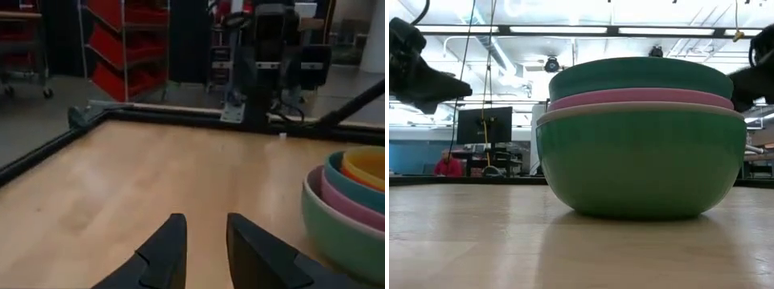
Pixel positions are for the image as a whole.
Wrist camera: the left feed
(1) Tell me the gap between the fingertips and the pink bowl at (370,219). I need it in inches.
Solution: 8.8 inches.
